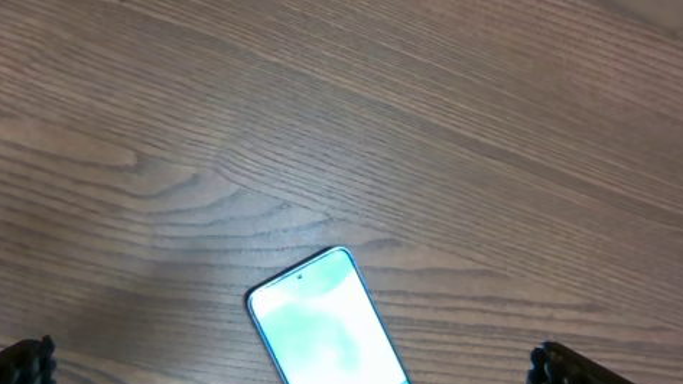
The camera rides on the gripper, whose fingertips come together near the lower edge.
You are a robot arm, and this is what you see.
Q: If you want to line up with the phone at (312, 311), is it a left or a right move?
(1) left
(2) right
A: (2) right
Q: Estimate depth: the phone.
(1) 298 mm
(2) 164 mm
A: (1) 298 mm
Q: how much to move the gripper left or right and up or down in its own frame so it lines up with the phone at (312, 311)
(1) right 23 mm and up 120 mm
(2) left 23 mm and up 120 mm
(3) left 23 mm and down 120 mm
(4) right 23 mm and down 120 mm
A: (4) right 23 mm and down 120 mm
